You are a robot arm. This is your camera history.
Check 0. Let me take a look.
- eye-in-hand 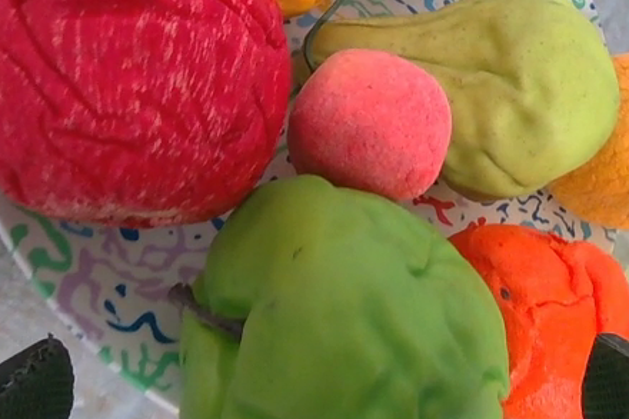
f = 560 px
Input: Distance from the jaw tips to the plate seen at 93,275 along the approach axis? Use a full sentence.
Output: The forward offset of the plate seen at 93,275 from the gripper's fingertips along the approach axis is 1.5 inches.
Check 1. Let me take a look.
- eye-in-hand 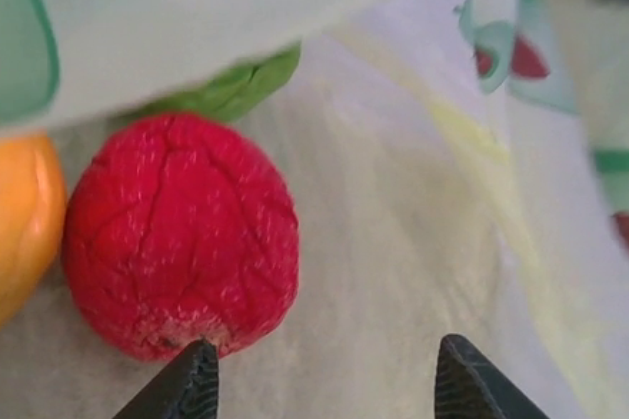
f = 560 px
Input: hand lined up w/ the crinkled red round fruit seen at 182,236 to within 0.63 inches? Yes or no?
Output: no
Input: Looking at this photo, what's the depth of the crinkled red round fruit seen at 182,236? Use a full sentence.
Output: The crinkled red round fruit seen at 182,236 lies at roughly 5.2 inches from the camera.
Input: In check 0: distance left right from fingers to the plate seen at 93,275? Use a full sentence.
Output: The sideways correction needed to align the end effector with the plate seen at 93,275 is 2.2 inches left.
